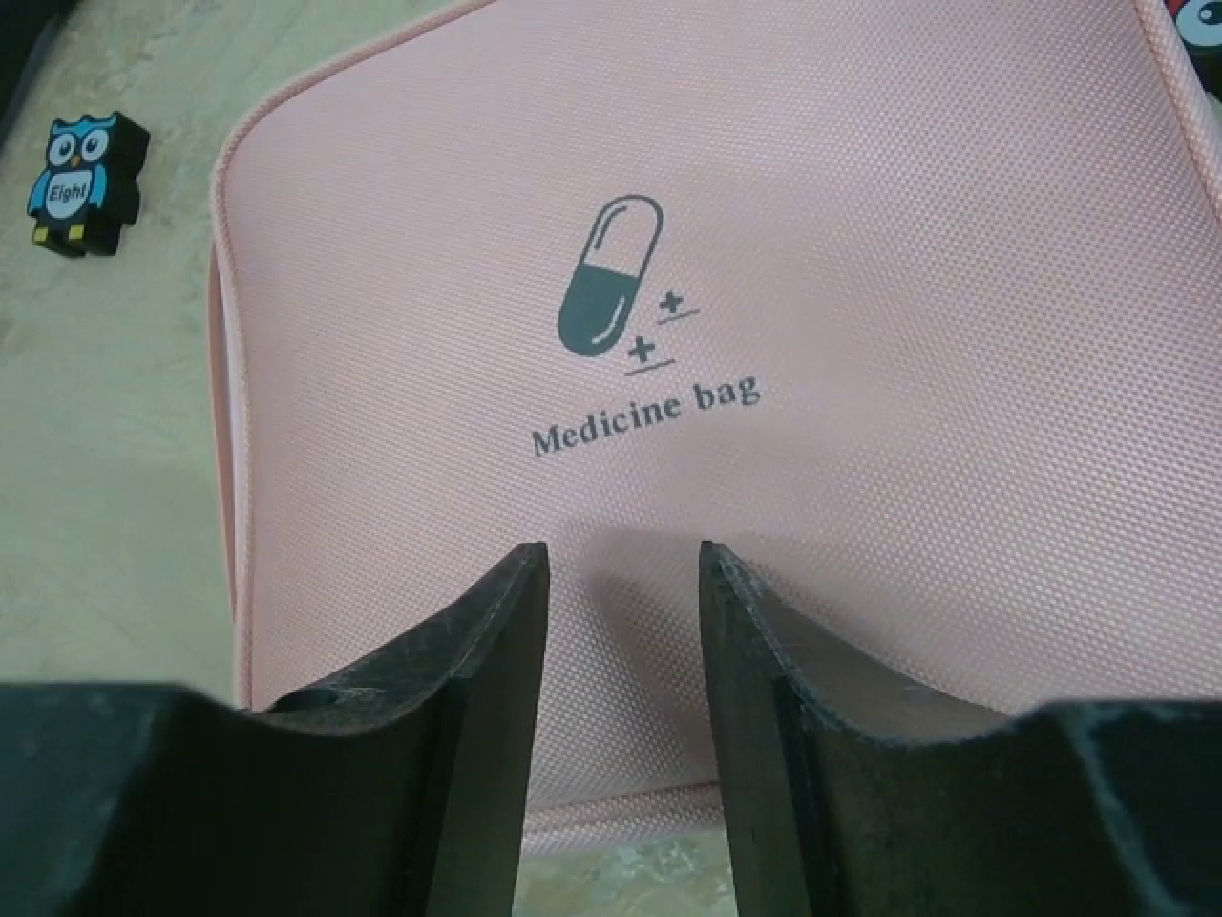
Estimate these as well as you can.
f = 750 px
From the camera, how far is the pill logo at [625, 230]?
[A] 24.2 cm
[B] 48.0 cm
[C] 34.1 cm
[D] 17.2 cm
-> D
